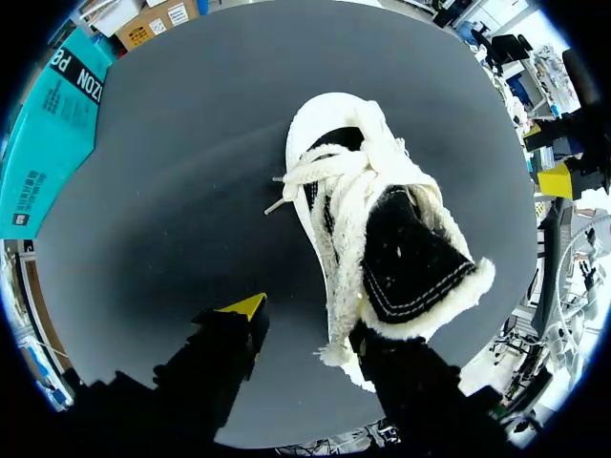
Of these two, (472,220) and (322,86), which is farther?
(472,220)

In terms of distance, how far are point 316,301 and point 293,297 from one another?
0.069ft

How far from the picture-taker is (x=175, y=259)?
156 millimetres

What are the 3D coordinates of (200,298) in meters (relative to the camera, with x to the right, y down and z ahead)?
(-0.098, 0.067, 0.158)

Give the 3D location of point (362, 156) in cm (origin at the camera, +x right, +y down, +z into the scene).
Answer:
(2.6, -3.3, 9.1)

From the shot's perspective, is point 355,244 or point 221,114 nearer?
point 355,244

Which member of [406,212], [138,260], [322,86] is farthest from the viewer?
[322,86]

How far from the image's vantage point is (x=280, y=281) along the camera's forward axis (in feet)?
0.550

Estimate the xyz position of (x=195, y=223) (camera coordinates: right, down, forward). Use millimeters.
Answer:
(-100, -1, 160)

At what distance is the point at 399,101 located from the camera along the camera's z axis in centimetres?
19.0

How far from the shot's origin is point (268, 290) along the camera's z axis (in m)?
0.166

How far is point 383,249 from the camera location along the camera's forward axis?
75mm

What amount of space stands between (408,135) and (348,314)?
200 millimetres

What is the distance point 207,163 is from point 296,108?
3.94 inches

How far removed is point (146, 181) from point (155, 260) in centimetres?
8.0

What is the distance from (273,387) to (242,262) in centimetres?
14.4

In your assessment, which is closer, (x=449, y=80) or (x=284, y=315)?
(x=284, y=315)

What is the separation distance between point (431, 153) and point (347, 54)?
163mm

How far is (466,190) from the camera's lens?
199mm

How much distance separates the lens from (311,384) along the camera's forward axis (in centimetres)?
16.7

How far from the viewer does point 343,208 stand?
3.43 inches

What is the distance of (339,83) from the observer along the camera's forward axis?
0.181 meters

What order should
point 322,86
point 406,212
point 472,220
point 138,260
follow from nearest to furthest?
point 406,212
point 138,260
point 322,86
point 472,220
